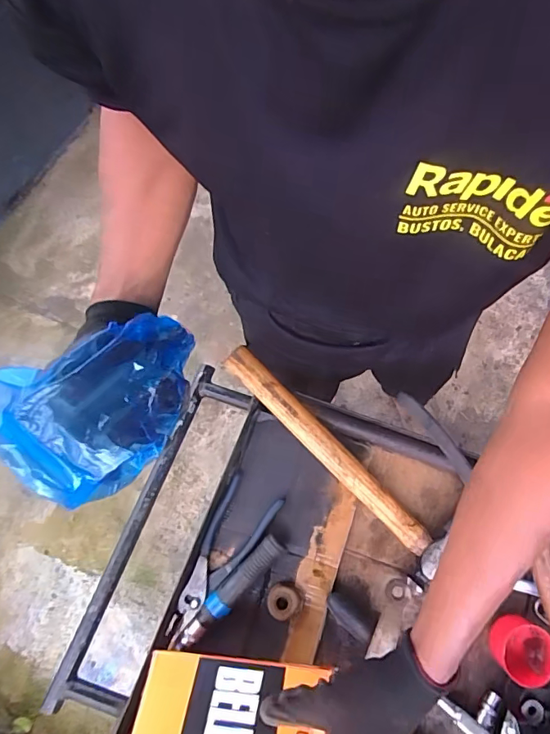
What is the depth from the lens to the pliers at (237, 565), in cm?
59.0
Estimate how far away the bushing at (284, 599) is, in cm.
57.7
